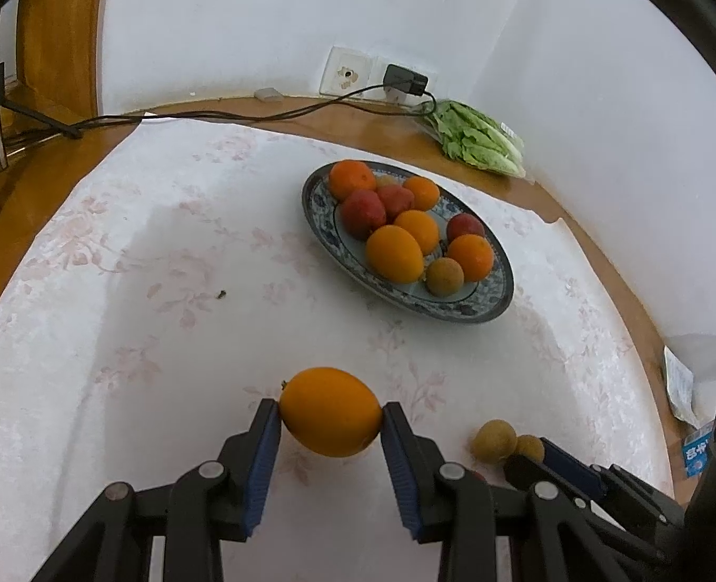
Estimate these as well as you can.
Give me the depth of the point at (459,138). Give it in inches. Looks like 18.3 in.
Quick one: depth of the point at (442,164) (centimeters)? Looks like 42.4 cm.
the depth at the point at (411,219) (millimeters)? The point at (411,219) sits about 213 mm away.
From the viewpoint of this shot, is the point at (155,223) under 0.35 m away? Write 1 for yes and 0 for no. 1
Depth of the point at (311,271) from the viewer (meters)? Estimated at 0.194 m.
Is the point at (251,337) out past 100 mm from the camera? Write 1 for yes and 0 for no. 1
